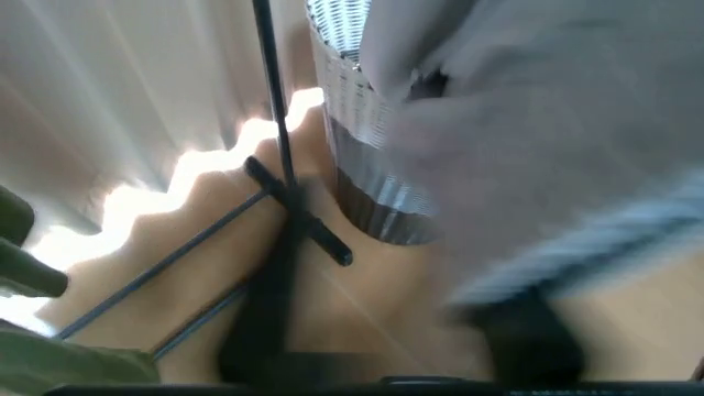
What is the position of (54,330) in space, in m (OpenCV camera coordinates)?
(-0.582, 0.268, 0.712)

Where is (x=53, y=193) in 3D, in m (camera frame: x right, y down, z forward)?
(-0.567, -0.007, 0.692)

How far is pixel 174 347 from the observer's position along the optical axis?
0.71 meters

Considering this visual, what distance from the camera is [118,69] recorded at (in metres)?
0.63

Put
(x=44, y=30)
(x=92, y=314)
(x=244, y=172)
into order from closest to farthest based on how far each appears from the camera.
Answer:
(x=44, y=30), (x=92, y=314), (x=244, y=172)

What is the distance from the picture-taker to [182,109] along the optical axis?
0.77 metres

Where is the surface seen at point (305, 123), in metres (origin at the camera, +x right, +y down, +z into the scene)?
(-0.118, -0.207, 1.023)

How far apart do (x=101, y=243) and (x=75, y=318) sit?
16.3 cm

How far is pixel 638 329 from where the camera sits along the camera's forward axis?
81.3 cm

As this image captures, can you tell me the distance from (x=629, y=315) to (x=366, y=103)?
81.2cm

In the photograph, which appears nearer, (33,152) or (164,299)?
(33,152)

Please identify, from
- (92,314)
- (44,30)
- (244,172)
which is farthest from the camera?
(244,172)

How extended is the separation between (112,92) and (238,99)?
0.892 feet

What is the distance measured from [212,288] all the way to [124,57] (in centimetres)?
47.4

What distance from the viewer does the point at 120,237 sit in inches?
32.05

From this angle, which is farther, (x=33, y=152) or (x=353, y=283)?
(x=353, y=283)

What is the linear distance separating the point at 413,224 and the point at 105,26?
0.67 metres

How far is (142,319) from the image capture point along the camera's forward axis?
2.387 ft

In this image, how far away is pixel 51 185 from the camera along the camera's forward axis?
2.228 ft

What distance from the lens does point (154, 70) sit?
68.0 centimetres

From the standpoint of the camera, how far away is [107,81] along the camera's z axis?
24.86 inches

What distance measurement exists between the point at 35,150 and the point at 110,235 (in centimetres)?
25.3

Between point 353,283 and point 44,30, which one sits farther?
point 353,283
